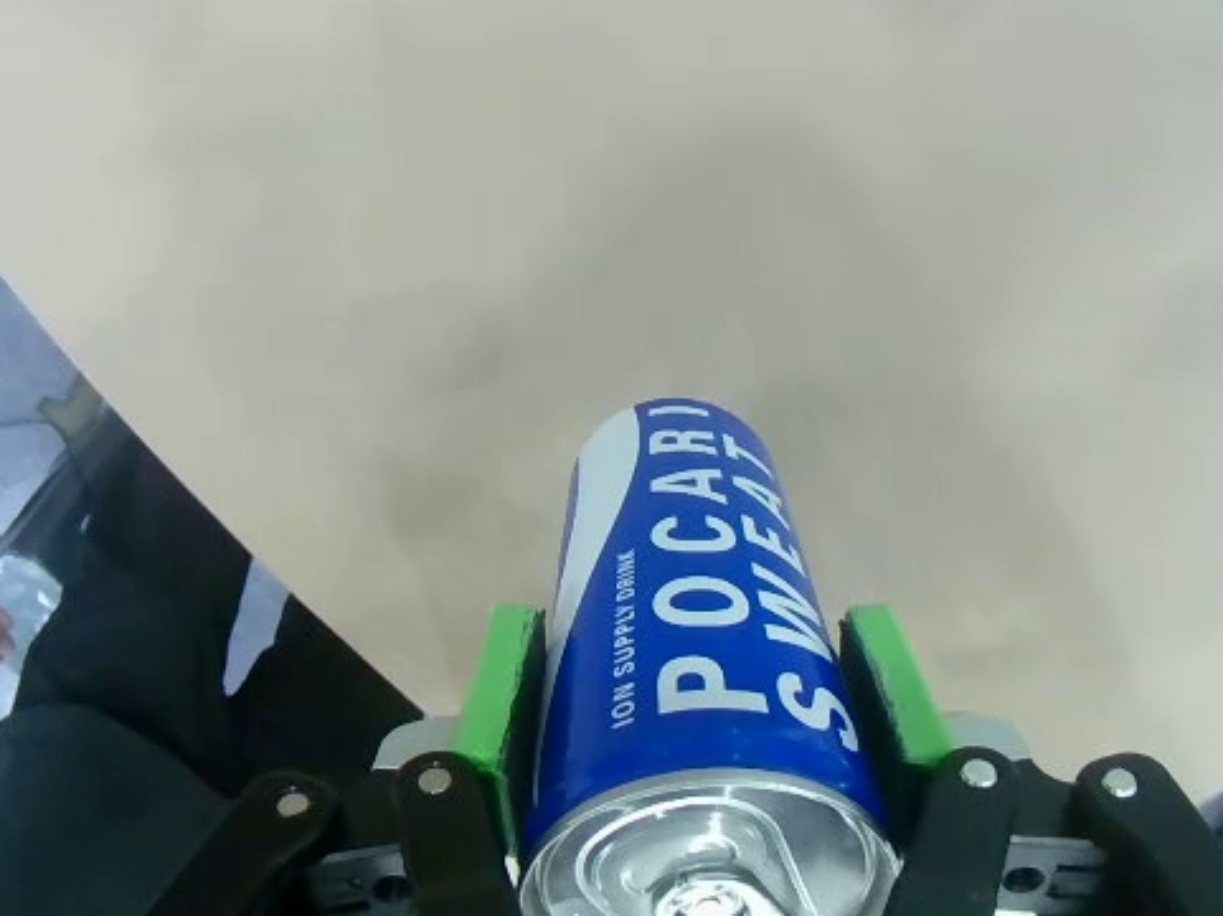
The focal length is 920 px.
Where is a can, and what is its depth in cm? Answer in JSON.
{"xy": [706, 813], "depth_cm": 10.0}
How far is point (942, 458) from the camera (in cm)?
46.7
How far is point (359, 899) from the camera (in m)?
0.10
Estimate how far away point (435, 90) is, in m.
0.39
